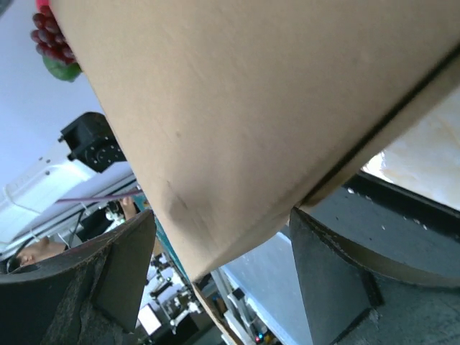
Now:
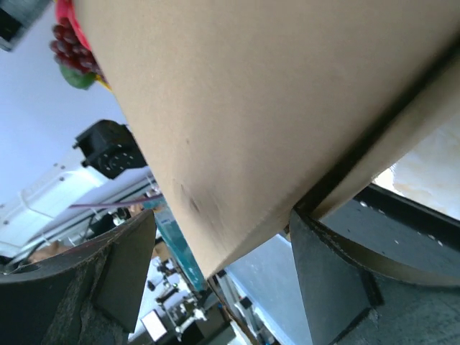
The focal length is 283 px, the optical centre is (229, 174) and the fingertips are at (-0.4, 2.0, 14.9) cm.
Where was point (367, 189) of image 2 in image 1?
[355, 176]
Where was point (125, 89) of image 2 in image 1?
[106, 82]
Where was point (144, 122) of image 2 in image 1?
[127, 117]
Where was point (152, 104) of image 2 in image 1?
[138, 97]
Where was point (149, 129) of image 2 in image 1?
[132, 123]
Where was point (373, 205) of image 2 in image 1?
[360, 191]
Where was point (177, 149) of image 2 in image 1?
[165, 143]
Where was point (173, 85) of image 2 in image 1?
[163, 75]
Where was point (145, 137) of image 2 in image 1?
[128, 133]
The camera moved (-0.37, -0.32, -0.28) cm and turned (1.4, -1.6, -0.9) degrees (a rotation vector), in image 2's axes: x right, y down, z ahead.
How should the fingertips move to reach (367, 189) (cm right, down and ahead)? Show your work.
Match in image 1: (355, 176)
Lens distortion: small
Without the rotation = (355, 176) rotated by (-1.4, 1.6, 0.9) degrees = (365, 185)
Parallax in y = 185 - 189 = -4 px, too small to triangulate
Depth ≈ 19.9 cm
Right of the camera = (x - centre x) * depth / focal length = (367 - 229) * 19.9 / 283 = 9.7 cm
Down from the camera = (y - centre y) * depth / focal length = (189 - 174) * 19.9 / 283 = 1.1 cm
Offset = (right, down, depth) - fingertips = (9.7, 1.1, 19.9) - (-0.4, 2.0, 14.9) = (10.1, -0.9, 5.0) cm
Between the fingers? no
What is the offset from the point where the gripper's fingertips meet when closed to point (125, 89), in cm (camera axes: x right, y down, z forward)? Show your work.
Match in image 1: (106, 82)
Lens distortion: small
Without the rotation = (106, 82) rotated by (-1.4, 1.6, 0.9) degrees = (118, 89)
Parallax in x = 118 - 125 = -7 px, too small to triangulate
Depth ≈ 18.1 cm
Right of the camera ≈ -6.8 cm
Down from the camera ≈ -5.5 cm
Offset = (right, down, depth) - fingertips = (-6.8, -5.5, 18.1) - (-0.4, 2.0, 14.9) = (-6.4, -7.5, 3.2) cm
Between the fingers? no
